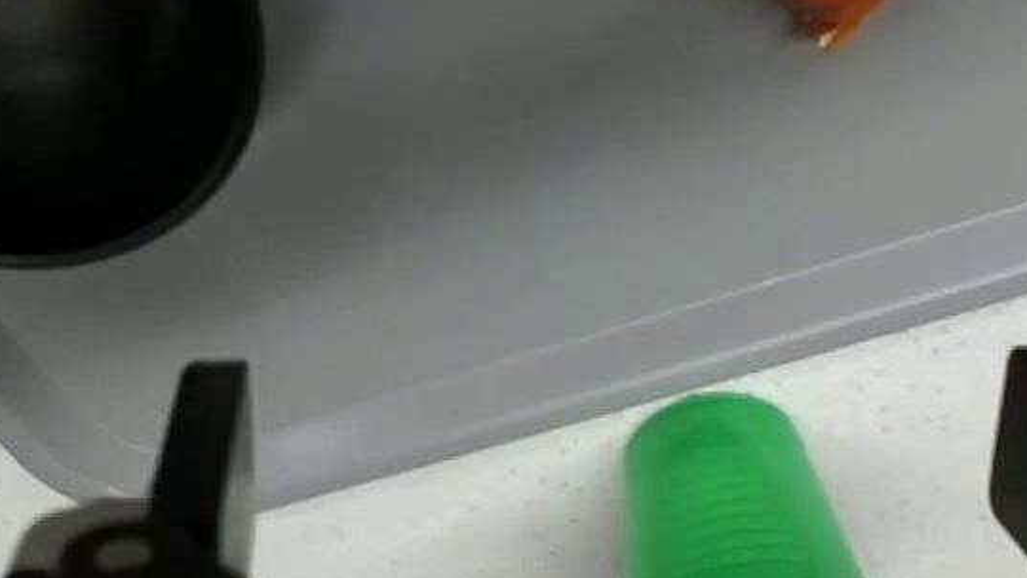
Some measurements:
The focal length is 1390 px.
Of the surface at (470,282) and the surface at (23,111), the surface at (23,111) is higher.
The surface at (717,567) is 0.07 metres above the work surface.
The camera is 0.32 metres above the work surface.
